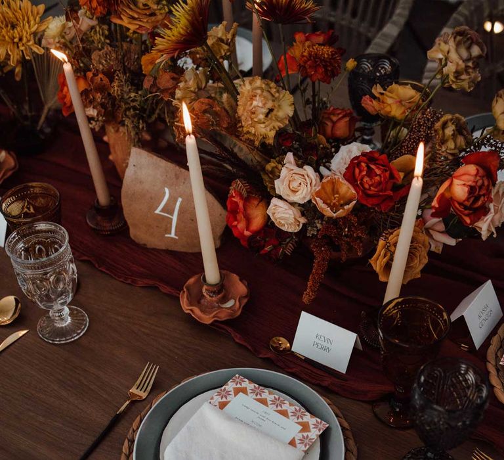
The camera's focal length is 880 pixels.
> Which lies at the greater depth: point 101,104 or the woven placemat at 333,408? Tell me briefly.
That would be point 101,104.
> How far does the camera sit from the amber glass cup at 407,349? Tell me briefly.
I'd say 1.1 metres.
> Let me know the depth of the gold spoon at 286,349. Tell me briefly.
1.3 metres from the camera.
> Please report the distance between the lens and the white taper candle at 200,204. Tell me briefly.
It's 1.2 metres away.
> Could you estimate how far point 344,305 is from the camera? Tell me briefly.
Approximately 1.4 metres.
